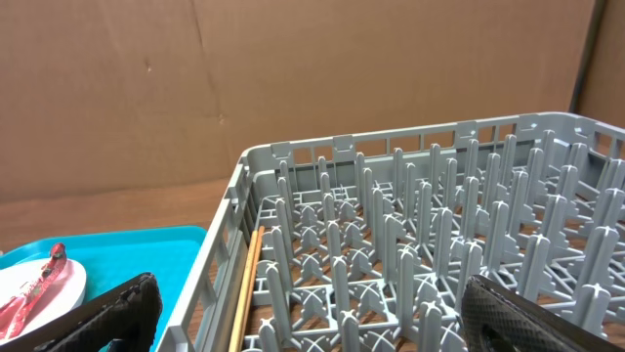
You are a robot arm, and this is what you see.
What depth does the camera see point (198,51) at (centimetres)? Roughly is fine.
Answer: About 53cm
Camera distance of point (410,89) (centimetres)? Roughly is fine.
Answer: About 56cm
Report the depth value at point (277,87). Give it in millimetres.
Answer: About 559mm
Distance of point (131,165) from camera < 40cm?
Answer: No
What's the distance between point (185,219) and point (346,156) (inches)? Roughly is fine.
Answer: About 11in
